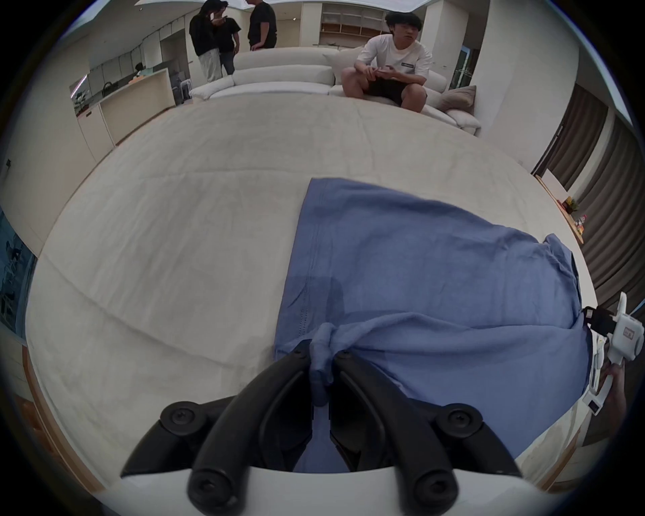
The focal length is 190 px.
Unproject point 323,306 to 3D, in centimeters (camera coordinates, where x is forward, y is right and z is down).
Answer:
(13.7, 0.0, 3.5)

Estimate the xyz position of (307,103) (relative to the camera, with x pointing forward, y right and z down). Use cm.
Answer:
(41.0, -4.2, -42.8)

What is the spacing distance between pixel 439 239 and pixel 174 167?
1.272 feet

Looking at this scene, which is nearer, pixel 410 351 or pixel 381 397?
pixel 381 397

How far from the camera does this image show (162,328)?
112 millimetres

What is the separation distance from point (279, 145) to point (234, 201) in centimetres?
13.2

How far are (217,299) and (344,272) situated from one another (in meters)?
0.10

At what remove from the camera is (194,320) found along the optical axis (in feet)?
0.40

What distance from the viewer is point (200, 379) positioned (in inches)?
3.91

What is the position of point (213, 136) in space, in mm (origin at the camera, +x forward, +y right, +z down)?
(278, -210, -234)

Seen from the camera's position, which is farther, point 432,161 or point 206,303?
point 432,161

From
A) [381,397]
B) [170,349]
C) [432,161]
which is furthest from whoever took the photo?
[432,161]

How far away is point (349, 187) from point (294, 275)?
0.12 meters

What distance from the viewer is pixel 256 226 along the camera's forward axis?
0.17m

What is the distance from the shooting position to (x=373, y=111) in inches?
16.46

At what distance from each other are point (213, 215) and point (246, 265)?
0.08 meters

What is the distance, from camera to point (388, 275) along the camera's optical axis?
0.16 meters

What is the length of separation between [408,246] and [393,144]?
23.6 centimetres

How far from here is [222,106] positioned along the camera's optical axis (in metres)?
0.41

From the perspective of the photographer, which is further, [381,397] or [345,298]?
[345,298]

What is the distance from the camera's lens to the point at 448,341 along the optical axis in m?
0.12

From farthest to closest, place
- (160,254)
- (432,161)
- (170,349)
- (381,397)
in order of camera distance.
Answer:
(432,161) > (160,254) > (170,349) > (381,397)

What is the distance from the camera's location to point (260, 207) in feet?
0.60
